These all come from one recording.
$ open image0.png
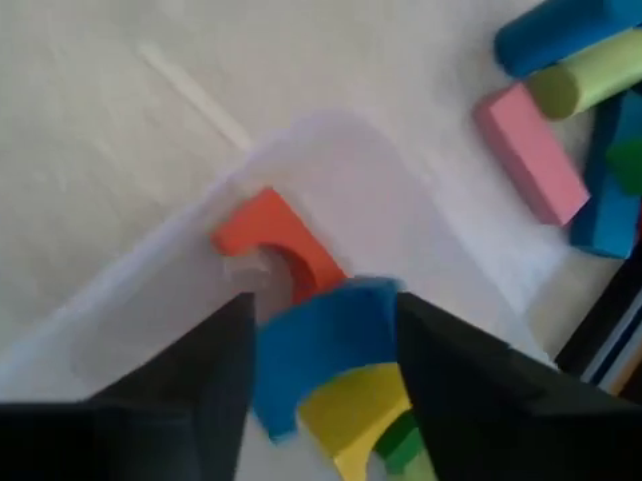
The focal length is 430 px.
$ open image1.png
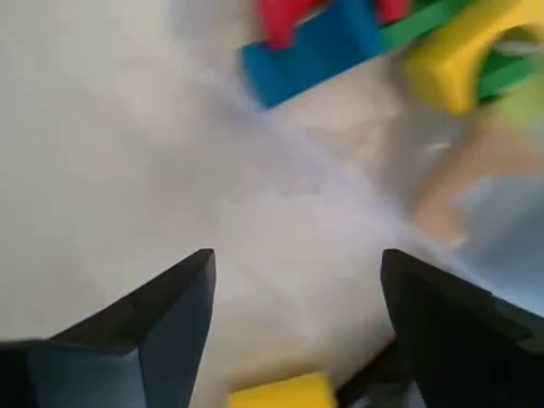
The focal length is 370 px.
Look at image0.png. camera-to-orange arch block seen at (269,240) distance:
7 inches
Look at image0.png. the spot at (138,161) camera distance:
7 inches
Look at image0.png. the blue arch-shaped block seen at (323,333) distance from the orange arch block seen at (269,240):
2 inches
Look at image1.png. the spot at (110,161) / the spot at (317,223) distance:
5 inches
